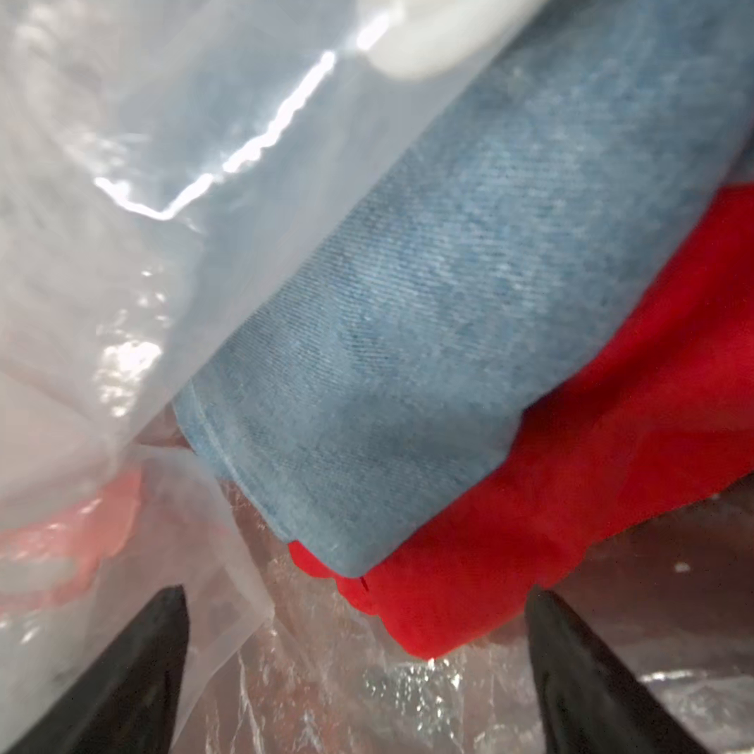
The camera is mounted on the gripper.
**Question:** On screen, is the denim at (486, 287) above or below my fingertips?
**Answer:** Above

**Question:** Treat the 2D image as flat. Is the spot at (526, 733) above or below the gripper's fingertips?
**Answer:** Below

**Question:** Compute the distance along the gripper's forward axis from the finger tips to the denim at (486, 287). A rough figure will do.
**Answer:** 2 cm

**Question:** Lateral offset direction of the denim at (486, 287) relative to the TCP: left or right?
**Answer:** Right

